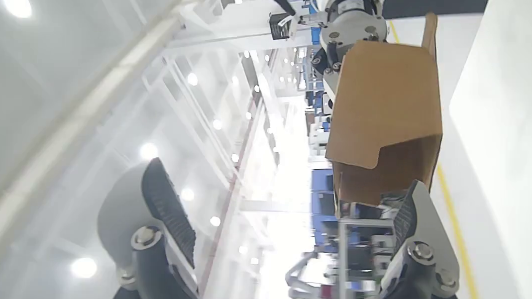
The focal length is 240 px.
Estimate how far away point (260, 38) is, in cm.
638.4
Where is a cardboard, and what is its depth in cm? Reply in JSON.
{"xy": [386, 127], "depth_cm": 17.1}
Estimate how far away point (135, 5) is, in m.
5.392
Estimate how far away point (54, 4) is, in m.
3.961
